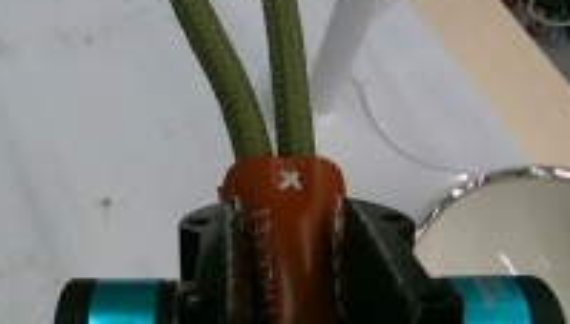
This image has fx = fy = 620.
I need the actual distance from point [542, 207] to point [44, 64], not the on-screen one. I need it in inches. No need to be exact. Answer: ~11 inches
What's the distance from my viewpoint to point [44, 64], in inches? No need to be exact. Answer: The depth is 15 inches.
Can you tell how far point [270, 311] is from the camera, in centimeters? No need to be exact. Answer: Depth: 9 centimeters.
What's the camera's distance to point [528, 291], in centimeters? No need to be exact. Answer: Around 8 centimeters.
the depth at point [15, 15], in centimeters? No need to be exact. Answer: That's 39 centimeters.
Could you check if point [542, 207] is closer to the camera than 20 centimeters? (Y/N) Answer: N
